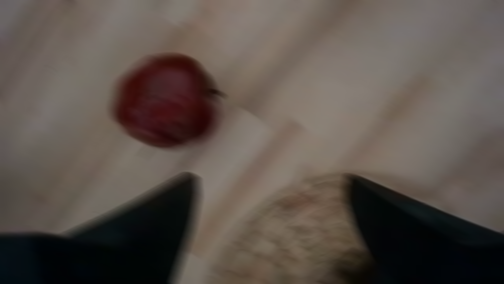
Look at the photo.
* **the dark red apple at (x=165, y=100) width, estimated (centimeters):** 8.0
